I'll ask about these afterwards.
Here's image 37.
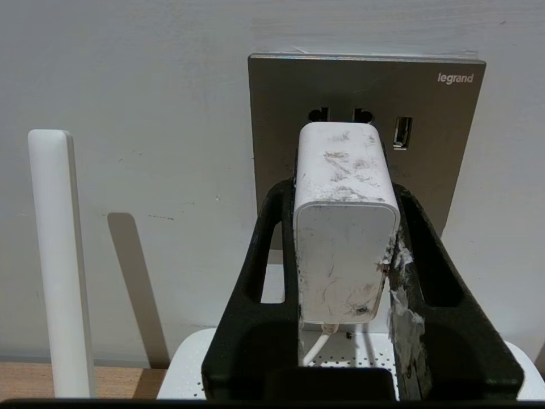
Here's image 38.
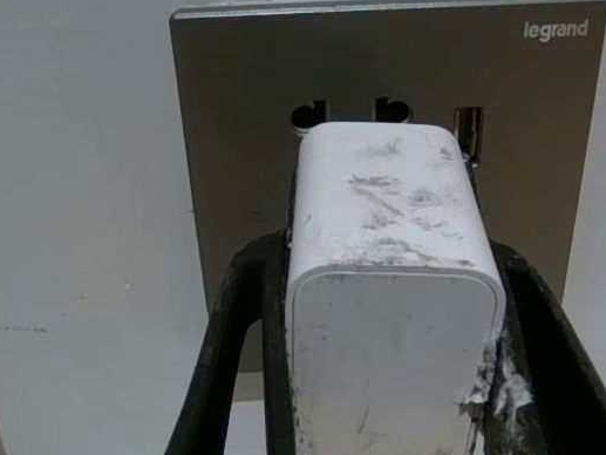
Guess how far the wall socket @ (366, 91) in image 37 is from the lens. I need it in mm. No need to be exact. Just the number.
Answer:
144
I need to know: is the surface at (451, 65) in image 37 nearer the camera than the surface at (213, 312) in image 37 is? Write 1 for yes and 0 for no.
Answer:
1
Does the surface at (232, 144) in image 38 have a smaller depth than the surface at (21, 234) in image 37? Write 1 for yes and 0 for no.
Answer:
1
